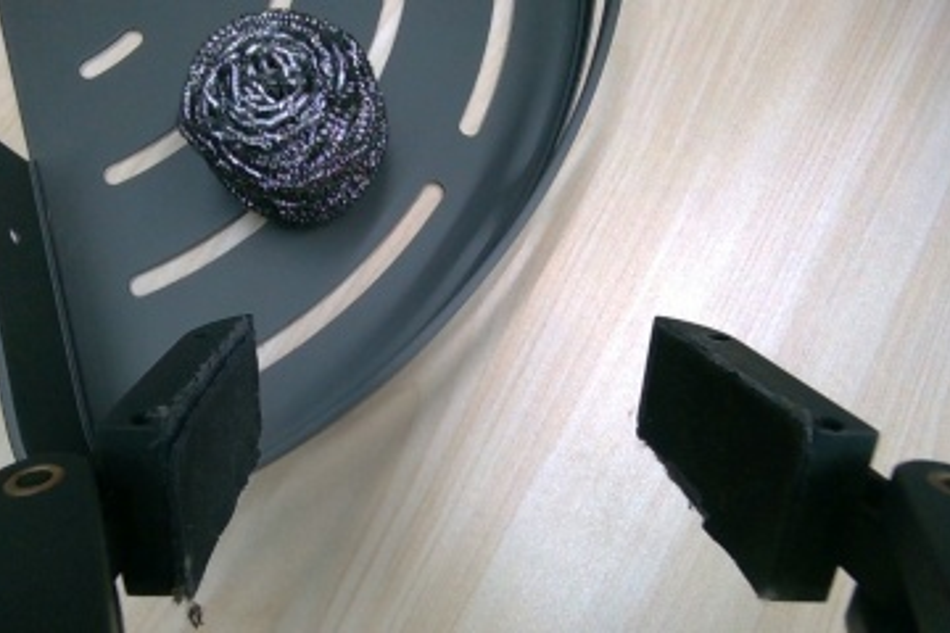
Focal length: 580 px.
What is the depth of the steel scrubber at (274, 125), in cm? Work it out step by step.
Actual size: about 5.6 cm
Edges: (217, 173), (366, 50)
Size in pixels = sqrt((366 - 217)^2 + (173 - 50)^2) = 193 px
Depth = focal length * actual size / size in pixels = 580 * 5.6 / 193 = 16.8 cm
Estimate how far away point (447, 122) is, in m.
0.20
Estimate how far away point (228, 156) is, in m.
0.16
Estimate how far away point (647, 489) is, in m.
0.18
